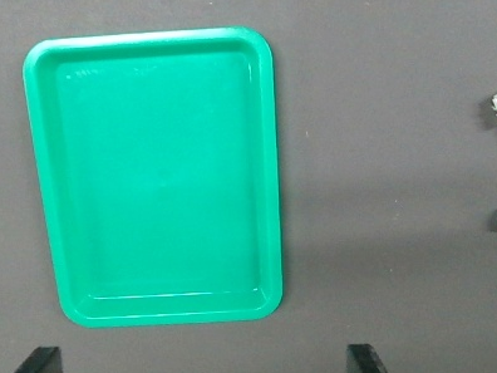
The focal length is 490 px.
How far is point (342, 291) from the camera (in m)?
0.597
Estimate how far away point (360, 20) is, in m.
0.522
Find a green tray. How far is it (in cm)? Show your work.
Position in the image: (153, 124)
Edge pixels: (146, 34), (164, 323)
Apparent size = √((164 − 146)² + (323 − 34)²) = 290 px
True size ≈ 33.0 cm
Depth = focal length × true size / apparent size = 490 × 33.0 / 290 = 55.8 cm
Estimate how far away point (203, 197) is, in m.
0.569
